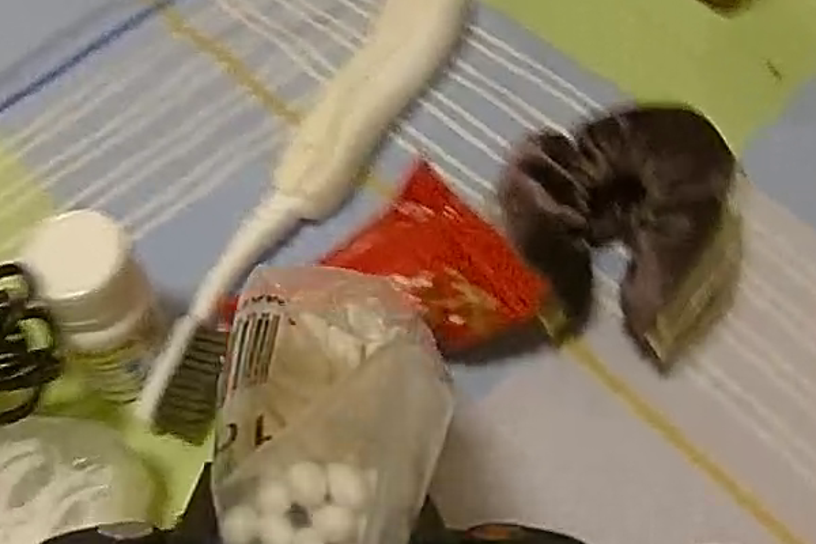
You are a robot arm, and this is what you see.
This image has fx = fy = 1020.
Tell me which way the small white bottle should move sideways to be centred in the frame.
right
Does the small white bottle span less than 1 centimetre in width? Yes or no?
no
